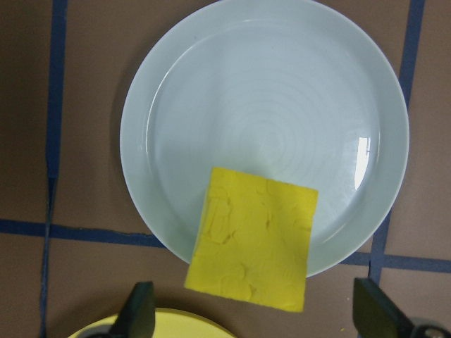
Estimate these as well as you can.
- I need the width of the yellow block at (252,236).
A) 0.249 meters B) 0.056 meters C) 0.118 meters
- B
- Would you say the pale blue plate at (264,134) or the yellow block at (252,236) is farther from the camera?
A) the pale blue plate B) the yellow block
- A
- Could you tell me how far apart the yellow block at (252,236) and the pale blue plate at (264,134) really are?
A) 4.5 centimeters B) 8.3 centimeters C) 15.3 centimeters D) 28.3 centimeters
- B
